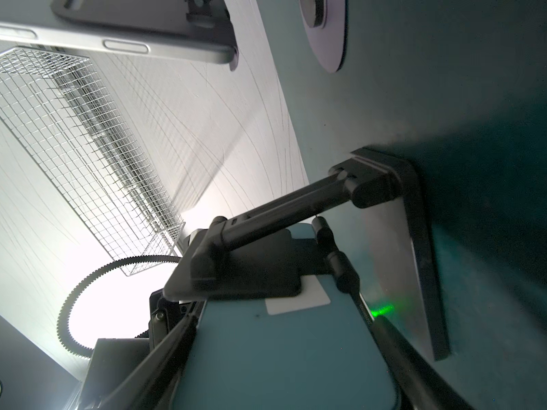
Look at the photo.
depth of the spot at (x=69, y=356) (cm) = 78
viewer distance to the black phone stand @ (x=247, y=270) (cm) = 12
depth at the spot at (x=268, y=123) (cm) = 53
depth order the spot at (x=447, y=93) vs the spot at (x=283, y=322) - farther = spot at (x=283, y=322)
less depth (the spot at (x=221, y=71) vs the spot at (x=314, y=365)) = spot at (x=314, y=365)
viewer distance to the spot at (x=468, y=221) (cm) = 8
